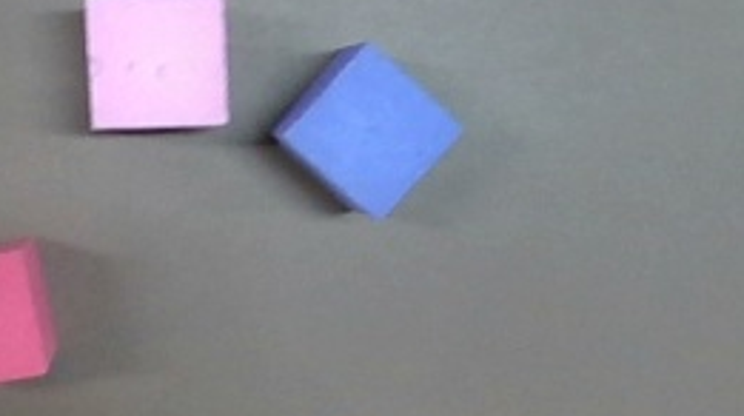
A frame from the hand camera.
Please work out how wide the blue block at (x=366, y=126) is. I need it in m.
0.066 m
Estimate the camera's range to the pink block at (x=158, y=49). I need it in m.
0.495 m
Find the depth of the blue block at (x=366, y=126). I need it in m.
0.506 m
